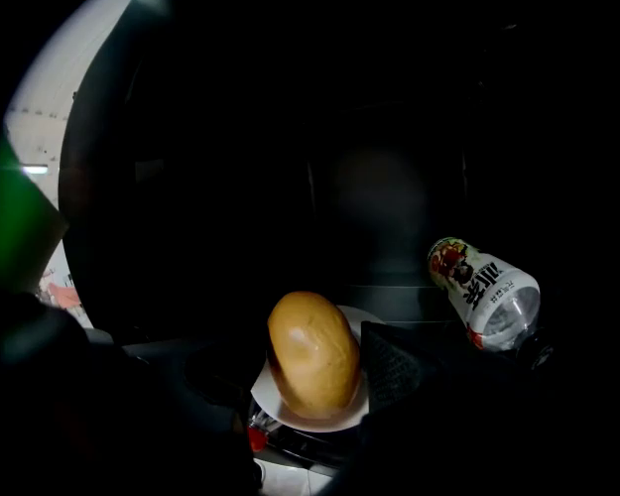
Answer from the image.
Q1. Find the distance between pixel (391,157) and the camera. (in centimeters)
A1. 20.9 cm.

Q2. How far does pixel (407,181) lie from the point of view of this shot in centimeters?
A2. 21.1 cm.

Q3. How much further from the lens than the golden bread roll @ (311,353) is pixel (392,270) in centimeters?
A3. 18.9 cm.

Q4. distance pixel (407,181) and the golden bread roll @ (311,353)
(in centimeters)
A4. 26.9 cm.

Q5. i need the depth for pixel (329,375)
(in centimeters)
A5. 6.8 cm.

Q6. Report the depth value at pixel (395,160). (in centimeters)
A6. 20.8 cm.

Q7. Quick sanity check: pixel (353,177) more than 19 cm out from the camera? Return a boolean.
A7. True

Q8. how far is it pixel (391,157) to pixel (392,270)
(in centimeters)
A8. 20.0 cm.

